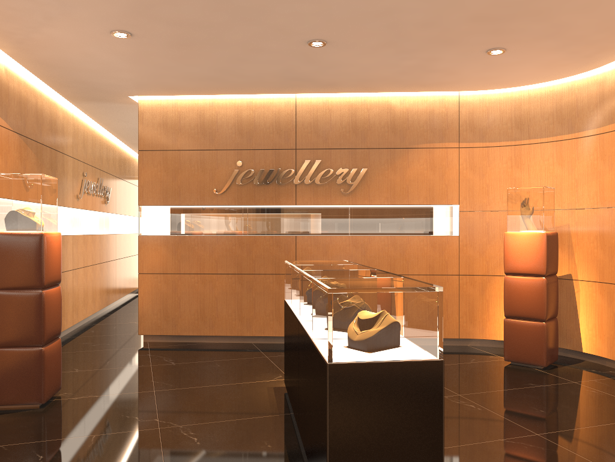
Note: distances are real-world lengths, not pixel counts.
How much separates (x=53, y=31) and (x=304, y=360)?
3727mm

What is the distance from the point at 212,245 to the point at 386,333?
4781 mm

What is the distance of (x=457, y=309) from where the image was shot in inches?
275

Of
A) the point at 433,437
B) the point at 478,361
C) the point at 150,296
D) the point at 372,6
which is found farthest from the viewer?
the point at 150,296

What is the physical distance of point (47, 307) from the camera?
15.1 ft

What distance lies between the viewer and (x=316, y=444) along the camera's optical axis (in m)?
3.01

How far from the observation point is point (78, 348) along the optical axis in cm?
685

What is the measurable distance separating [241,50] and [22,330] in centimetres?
328

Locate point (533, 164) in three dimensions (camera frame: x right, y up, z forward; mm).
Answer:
(2817, 829, 6654)

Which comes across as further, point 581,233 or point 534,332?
point 581,233

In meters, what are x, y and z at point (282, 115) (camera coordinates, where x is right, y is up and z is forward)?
(-0.33, 1.54, 7.11)

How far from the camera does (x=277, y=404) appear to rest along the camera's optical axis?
15.2 feet

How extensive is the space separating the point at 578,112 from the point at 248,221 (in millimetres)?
4258

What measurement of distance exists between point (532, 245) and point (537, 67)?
196 cm

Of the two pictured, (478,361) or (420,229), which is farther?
(420,229)

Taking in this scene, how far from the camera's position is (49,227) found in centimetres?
475

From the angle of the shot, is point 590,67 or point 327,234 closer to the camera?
point 590,67

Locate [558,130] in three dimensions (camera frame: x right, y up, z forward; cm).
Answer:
(303, 121, 644)

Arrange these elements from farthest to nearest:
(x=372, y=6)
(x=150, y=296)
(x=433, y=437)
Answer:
(x=150, y=296) → (x=372, y=6) → (x=433, y=437)

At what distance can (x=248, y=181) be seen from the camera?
7.08m

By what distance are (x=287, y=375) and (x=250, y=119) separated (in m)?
3.71

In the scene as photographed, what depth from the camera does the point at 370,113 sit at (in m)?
7.04

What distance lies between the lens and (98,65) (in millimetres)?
5794
